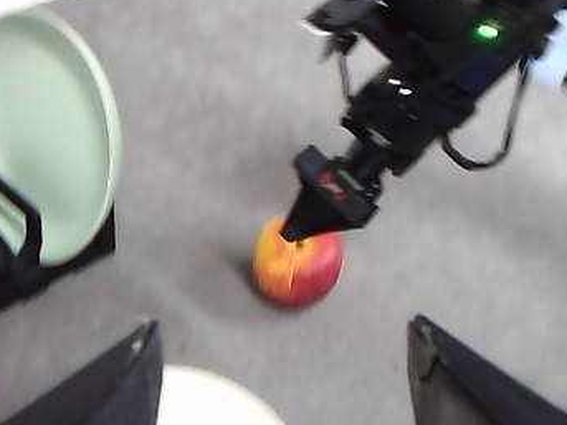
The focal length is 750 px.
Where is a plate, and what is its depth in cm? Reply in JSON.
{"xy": [33, 111], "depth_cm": 61.5}
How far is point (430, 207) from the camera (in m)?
0.738
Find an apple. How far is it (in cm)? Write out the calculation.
Position in the image: (295, 273)
Edges: (253, 252), (337, 277)
Apparent size = sqrt((337 - 253)^2 + (277 - 252)^2) = 88 px
Actual size: about 7.0 cm
Depth = focal length * actual size / apparent size = 750 * 7.0 / 88 = 59.7 cm
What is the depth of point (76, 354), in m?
0.563
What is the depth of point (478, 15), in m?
0.441
